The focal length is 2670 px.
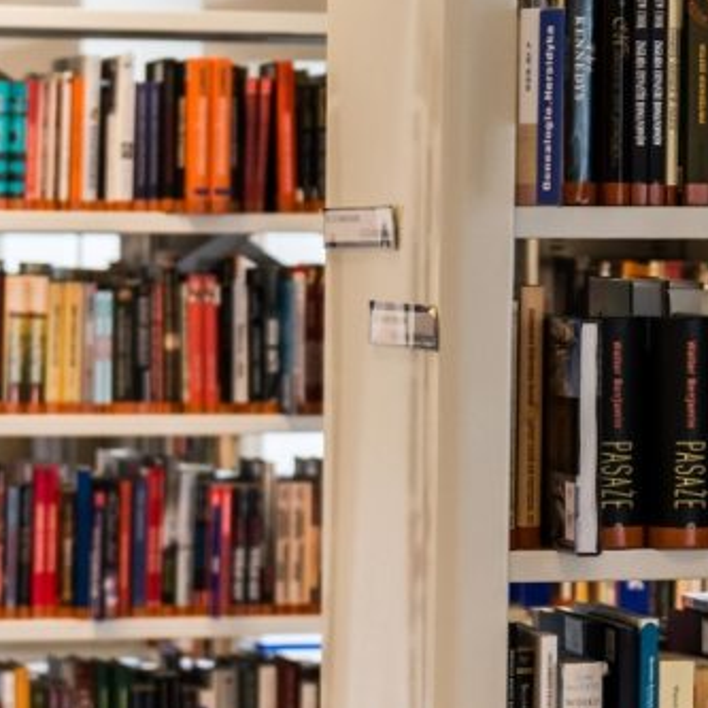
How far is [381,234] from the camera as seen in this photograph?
302 centimetres

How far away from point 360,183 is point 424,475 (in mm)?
390

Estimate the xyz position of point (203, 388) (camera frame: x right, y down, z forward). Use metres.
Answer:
(-0.28, 0.06, 4.91)

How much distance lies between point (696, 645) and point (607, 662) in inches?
6.0

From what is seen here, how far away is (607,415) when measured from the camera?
2.92 metres

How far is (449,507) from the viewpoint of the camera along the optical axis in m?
2.87

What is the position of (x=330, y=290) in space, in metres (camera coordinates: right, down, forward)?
(-0.03, -0.08, 3.22)

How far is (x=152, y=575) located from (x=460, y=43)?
7.28 feet

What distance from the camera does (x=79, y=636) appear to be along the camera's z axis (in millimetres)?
4829

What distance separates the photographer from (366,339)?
3100 millimetres

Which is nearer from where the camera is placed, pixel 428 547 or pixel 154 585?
pixel 428 547

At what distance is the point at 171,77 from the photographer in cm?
491

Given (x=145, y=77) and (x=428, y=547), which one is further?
(x=145, y=77)

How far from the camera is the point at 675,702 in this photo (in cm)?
295

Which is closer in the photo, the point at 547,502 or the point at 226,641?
the point at 547,502

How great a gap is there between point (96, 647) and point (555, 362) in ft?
11.8

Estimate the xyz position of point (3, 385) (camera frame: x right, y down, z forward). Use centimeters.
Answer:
(-63, 6, 484)

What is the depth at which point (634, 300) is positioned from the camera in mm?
3009

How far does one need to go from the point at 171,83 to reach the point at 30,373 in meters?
0.59

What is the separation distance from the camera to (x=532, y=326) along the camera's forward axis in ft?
9.64

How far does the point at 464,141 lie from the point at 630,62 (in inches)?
8.4
